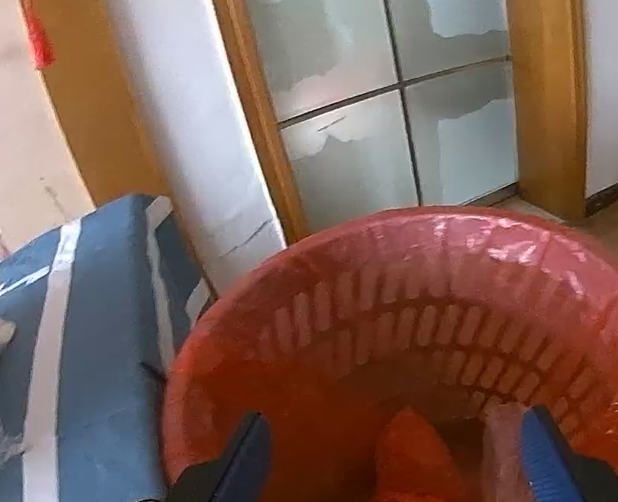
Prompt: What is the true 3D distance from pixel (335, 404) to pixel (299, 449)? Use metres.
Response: 0.052

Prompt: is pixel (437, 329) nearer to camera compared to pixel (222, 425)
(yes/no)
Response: No

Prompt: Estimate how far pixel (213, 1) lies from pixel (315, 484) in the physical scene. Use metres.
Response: 0.858

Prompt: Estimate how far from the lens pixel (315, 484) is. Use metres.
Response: 0.354

